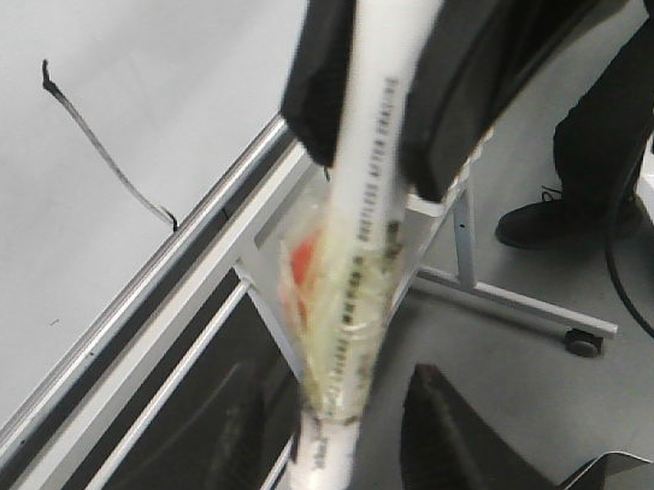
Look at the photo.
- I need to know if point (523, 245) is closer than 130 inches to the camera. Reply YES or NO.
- YES
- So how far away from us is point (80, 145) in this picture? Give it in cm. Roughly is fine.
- The depth of point (80, 145) is 35 centimetres.
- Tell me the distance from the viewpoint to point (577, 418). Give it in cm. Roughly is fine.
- Seen from the camera, point (577, 418) lies at a depth of 113 centimetres.
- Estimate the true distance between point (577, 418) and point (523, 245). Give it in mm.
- Taking depth into account, point (577, 418) and point (523, 245) are 421 millimetres apart.
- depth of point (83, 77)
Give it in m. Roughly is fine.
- Measured from the camera, point (83, 77) is 0.34 metres away.
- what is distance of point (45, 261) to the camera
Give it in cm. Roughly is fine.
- The estimated depth of point (45, 261) from the camera is 35 centimetres.
